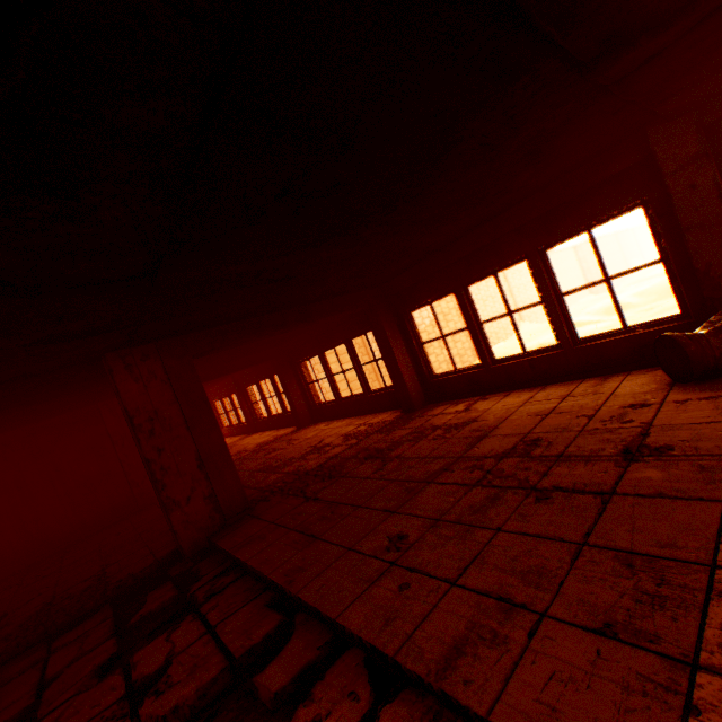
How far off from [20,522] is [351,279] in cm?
822

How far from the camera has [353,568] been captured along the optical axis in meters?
2.74

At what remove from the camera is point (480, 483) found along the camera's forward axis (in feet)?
10.8

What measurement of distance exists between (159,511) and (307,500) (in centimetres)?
455

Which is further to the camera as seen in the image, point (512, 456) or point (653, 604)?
point (512, 456)

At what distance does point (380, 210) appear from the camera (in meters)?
3.31

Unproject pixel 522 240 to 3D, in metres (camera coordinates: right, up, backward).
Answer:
(2.41, 1.78, -5.36)

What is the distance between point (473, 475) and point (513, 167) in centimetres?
304

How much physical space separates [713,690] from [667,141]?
4.77 meters

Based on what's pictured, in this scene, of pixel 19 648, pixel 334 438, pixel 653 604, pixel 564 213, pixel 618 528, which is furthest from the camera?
pixel 334 438

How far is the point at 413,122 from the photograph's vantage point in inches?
83.9

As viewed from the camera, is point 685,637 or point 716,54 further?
point 716,54

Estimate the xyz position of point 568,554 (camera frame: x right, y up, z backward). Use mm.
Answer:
(1177, -1100, -2053)

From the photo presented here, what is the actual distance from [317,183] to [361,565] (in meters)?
2.76

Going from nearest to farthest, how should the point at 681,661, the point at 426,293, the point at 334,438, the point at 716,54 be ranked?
the point at 681,661, the point at 716,54, the point at 426,293, the point at 334,438

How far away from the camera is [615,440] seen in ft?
10.2

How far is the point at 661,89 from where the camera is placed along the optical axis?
280 centimetres

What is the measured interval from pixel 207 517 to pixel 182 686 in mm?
2613

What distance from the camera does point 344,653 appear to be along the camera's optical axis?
2090 mm

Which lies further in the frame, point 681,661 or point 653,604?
point 653,604

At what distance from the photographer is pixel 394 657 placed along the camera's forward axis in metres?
1.83

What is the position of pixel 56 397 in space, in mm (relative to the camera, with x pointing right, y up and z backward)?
(-5020, -605, -5961)

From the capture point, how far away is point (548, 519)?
2418 millimetres
